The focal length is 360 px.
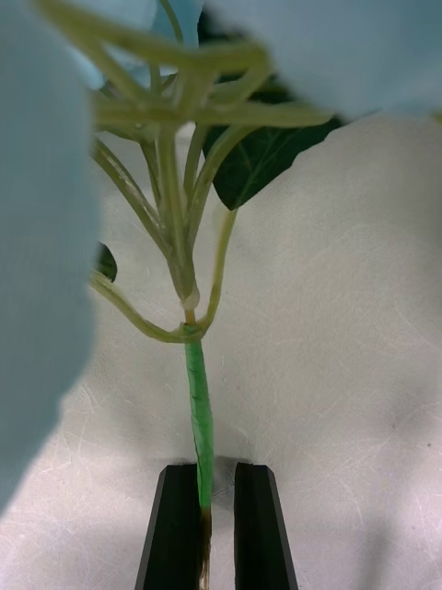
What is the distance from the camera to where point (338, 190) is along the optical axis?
0.09 metres

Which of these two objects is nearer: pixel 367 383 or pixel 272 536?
pixel 272 536

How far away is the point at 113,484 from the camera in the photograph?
101 mm

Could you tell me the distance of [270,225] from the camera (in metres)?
0.09

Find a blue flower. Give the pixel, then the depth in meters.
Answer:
(198, 406), 0.098 meters

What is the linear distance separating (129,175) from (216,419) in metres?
0.07

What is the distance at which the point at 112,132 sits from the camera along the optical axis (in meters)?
0.08

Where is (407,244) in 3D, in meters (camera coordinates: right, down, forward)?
(0.049, -0.013, 0.094)

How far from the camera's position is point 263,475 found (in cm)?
9.7

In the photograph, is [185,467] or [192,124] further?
[185,467]

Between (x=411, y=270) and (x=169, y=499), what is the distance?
8.5 centimetres

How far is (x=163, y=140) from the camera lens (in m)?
0.08

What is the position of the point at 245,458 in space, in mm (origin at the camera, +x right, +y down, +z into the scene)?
(7, 46, 101)

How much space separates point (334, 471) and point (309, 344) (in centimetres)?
3.9

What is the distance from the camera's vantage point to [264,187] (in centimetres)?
9.0

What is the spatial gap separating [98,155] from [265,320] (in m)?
0.06

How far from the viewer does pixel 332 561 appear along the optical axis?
0.11 metres
